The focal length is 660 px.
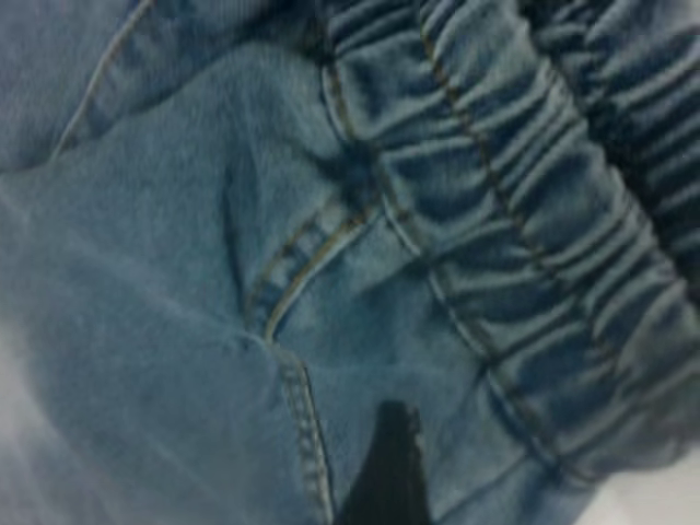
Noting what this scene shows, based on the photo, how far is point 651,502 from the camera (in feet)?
0.517

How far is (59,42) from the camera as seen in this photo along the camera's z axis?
0.217 m

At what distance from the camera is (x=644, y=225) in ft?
0.457

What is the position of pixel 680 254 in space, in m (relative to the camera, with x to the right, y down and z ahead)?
(0.070, -0.003, 0.140)

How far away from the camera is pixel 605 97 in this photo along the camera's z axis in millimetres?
143

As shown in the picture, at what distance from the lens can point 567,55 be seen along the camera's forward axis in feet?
0.474

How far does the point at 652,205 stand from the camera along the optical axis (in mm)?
142

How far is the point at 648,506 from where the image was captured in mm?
158

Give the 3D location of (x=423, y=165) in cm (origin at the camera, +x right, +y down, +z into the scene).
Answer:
(1.9, -2.5, 16.0)

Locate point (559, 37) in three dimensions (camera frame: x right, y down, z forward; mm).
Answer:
(46, -50, 145)

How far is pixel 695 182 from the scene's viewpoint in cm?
13.6

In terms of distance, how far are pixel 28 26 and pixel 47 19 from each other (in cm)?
1.0

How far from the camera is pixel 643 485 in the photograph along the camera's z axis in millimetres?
157
